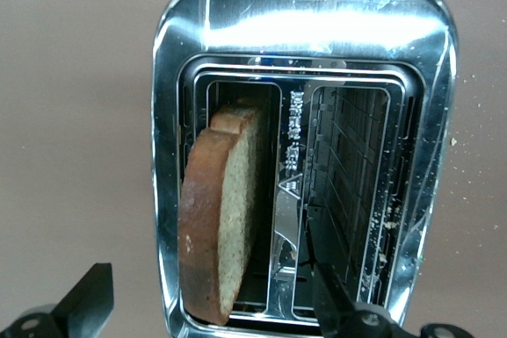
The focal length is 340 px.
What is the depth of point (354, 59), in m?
0.156
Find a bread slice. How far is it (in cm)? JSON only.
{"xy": [218, 219], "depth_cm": 14.4}
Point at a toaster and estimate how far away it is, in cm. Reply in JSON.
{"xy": [347, 47], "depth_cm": 15.5}
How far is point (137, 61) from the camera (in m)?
0.350
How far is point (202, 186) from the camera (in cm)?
14.4
